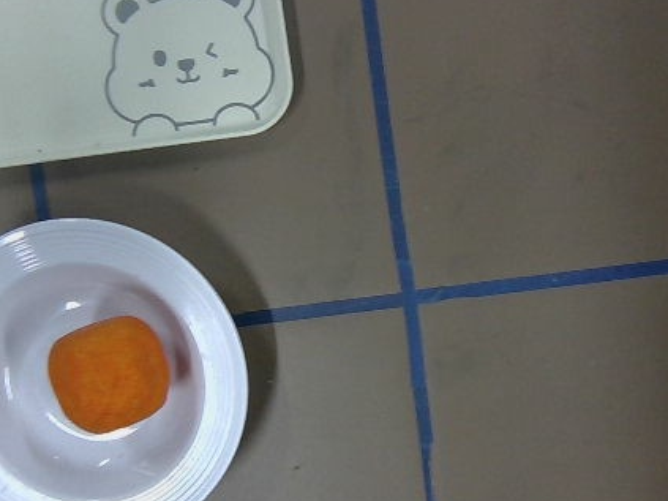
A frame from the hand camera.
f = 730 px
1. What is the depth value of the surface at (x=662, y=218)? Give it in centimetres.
48.3
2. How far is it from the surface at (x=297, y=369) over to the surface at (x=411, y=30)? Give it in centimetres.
24.1
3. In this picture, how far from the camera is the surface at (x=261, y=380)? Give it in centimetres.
51.2
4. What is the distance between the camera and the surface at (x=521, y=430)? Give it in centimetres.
49.9
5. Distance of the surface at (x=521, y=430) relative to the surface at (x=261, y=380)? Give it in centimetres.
18.3
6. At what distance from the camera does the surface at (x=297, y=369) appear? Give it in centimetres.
50.9
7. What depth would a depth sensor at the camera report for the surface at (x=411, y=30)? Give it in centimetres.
49.0
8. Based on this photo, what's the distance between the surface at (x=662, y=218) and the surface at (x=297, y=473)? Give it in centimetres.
30.3
